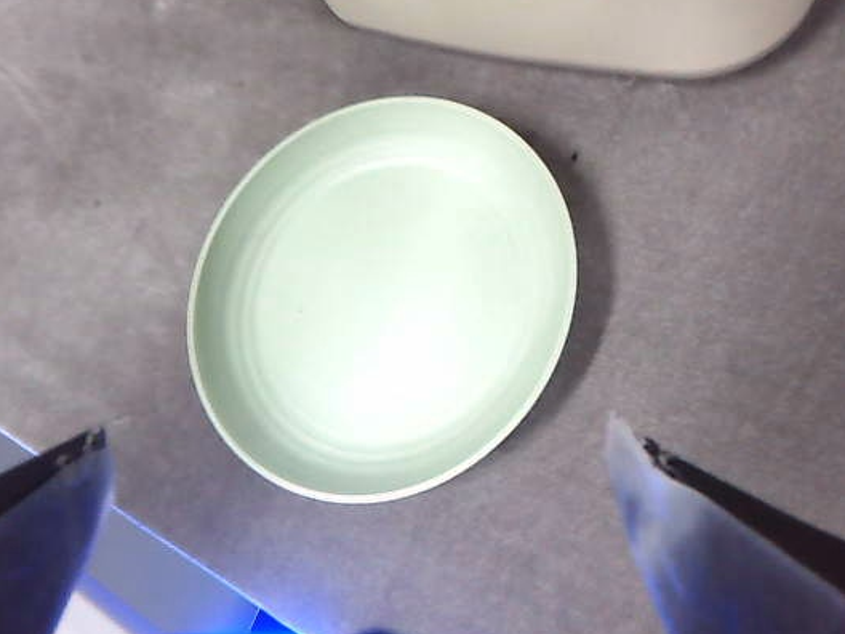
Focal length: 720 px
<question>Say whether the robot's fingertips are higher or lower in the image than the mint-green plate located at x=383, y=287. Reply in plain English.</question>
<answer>In the image, the robot's fingertips appear lower than the mint-green plate located at x=383, y=287.</answer>
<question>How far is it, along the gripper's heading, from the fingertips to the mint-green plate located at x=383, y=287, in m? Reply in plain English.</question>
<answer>Counting only the direction the gripper points, the mint-green plate located at x=383, y=287 is ahead of the jaw tips by 0.219m.</answer>
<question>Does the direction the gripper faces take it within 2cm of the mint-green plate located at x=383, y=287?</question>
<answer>no</answer>
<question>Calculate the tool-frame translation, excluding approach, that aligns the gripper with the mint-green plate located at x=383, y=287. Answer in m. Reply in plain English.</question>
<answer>The sideways and vertical offset from the gripper's axis to the mint-green plate located at x=383, y=287 is 0.009m right and 0.046m down.</answer>
